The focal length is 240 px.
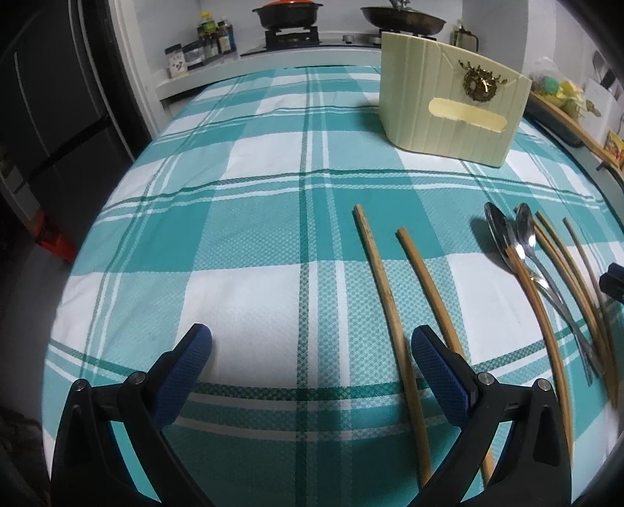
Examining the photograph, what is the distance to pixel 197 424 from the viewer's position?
9.6 centimetres

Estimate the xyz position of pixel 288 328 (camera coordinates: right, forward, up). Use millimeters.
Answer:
(-12, 127, -38)

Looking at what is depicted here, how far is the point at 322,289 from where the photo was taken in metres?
0.139

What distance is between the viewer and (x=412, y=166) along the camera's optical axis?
0.674 ft

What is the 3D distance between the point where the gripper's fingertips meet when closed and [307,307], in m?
0.008

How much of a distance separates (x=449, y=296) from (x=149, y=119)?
774mm

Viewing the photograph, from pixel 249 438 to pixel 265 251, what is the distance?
0.379 feet

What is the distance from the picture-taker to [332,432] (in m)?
0.094

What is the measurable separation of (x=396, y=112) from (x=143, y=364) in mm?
300

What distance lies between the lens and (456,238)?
0.154 m

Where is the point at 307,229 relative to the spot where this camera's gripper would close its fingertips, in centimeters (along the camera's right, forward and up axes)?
(-0.2, 3.6, 5.5)

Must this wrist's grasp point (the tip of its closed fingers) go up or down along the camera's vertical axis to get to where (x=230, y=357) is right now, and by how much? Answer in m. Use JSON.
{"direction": "down", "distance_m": 0.020}

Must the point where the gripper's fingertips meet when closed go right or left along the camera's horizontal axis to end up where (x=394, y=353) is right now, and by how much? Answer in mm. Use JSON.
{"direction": "right", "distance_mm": 44}

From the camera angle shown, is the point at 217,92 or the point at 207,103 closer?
the point at 207,103

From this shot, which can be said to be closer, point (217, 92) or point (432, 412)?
point (432, 412)

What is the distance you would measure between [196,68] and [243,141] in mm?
602

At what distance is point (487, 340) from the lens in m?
0.110

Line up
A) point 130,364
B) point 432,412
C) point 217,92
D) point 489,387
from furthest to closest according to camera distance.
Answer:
point 217,92 > point 130,364 > point 432,412 > point 489,387

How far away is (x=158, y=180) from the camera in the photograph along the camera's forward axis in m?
0.226

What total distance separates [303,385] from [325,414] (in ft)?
0.062

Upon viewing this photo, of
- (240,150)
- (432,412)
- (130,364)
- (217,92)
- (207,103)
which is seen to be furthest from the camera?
(217,92)

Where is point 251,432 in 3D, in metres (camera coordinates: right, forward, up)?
(-0.029, 0.095, -0.087)

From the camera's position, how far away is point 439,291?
132 mm

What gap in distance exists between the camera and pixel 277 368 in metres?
0.115

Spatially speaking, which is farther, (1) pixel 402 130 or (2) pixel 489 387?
(1) pixel 402 130

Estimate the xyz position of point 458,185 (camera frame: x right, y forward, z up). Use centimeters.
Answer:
(13.9, 18.7, 6.8)

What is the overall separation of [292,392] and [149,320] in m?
0.106
